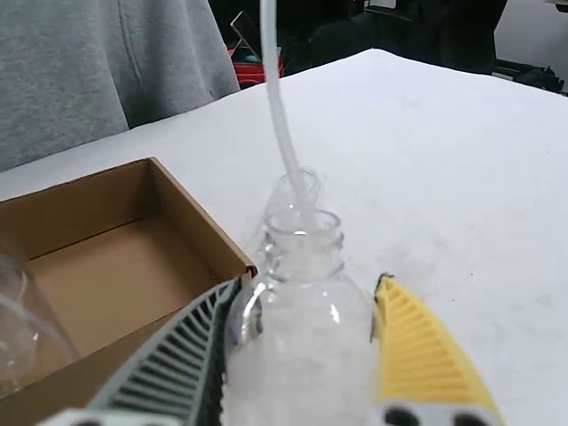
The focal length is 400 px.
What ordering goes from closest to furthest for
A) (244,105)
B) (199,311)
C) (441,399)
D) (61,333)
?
(441,399) → (199,311) → (61,333) → (244,105)

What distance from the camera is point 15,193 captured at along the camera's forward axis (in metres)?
0.373

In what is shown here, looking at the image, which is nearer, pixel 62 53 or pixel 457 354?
pixel 457 354

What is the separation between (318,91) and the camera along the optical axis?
0.546m

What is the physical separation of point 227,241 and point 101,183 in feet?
0.424

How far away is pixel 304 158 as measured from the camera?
40.3cm

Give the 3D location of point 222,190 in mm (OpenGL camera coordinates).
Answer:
(-57, 21, -362)

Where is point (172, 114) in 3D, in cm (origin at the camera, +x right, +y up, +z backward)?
(-14.1, 12.3, -50.3)

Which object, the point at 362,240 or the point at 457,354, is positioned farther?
the point at 362,240

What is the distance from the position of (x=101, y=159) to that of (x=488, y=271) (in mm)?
372

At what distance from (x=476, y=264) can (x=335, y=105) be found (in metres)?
0.293

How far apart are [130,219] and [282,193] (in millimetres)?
128

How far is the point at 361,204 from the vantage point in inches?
13.33

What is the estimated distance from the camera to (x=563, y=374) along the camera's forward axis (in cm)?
21.3

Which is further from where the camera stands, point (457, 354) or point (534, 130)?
point (534, 130)

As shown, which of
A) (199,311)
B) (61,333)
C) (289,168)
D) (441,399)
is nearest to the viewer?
(441,399)

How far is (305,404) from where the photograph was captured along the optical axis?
10.0 cm

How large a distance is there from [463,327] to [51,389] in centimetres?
21.7

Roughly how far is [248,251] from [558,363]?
200mm

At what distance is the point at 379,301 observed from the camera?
0.364 feet

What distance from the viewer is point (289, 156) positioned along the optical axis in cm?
40.8

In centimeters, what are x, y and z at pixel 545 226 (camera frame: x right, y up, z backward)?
(20.0, -1.0, -30.9)

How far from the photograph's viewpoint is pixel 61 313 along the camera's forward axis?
253 millimetres
